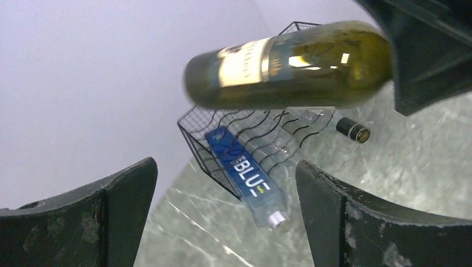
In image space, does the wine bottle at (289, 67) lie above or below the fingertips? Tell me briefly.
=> The wine bottle at (289, 67) appears above the fingertips in the shot.
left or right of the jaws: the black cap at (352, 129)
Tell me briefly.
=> Right, judging by the image.
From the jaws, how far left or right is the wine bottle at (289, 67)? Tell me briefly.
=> 5.1 cm to the right, more or less.
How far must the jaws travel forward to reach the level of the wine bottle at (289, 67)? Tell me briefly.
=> 9.3 cm from the fingertips.
